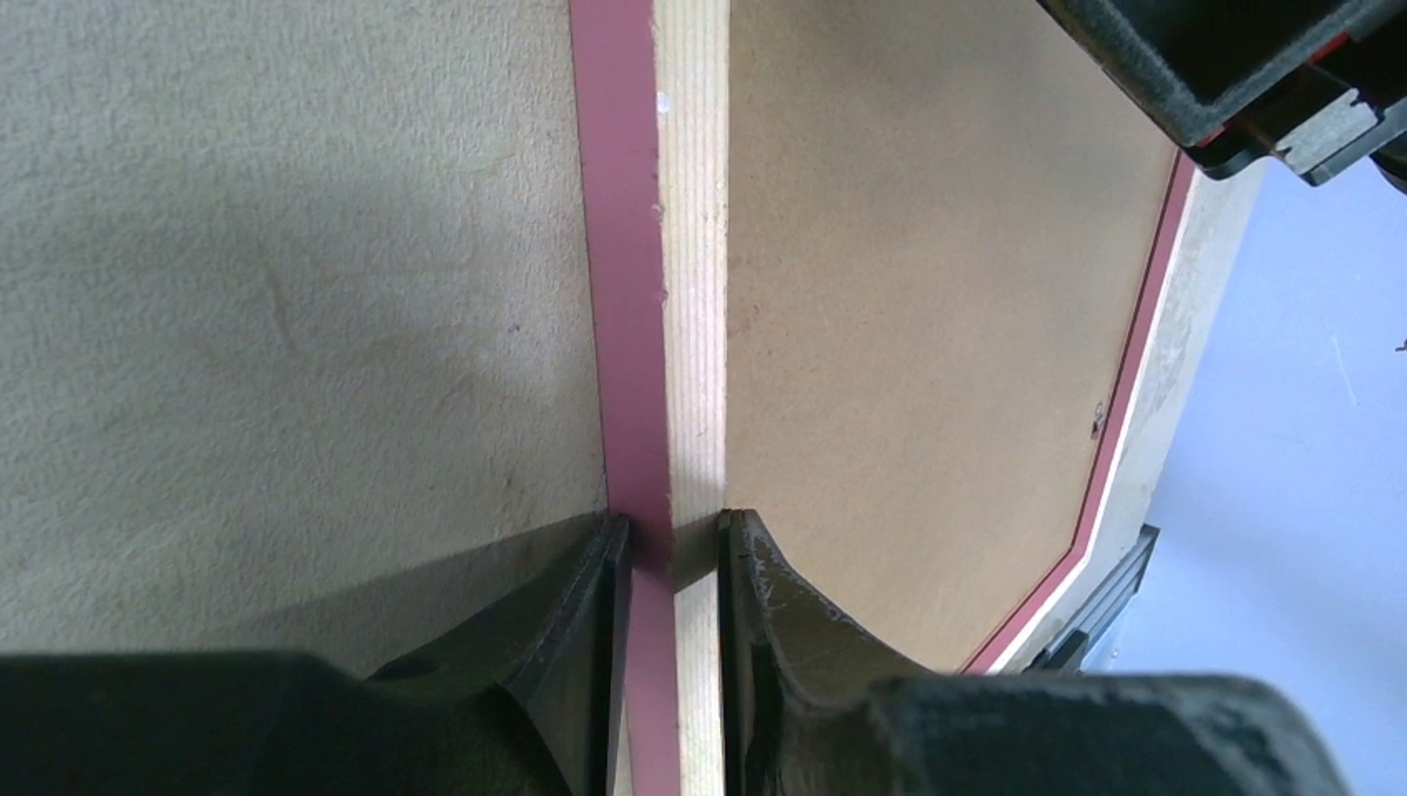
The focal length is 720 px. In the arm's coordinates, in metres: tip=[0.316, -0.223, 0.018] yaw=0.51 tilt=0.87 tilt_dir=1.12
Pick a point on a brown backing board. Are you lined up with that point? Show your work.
Brown backing board: at (949, 166)
Going straight down, the gripper lands at: (676, 525)
Offset right in the picture ≈ 0.117 m
Offset up in the picture ≈ 0.066 m
Picture right, in the arm's axes = (cos(yaw), sin(yaw)) = (cos(0.51), sin(0.51)) = (0.873, 0.488)
Picture up, in the arm's axes = (-sin(yaw), cos(yaw)) = (-0.488, 0.873)
Move = offset right * picture right + offset up * picture up = 0.117 * (0.873, 0.488) + 0.066 * (-0.488, 0.873) = (0.070, 0.115) m
Goal = tip + move = (0.316, -0.223) + (0.070, 0.115) = (0.386, -0.108) m
Length of the move = sqrt(0.070^2 + 0.115^2) = 0.135 m
Lined up (within 0.02 m)? 0.135 >= 0.02, so no
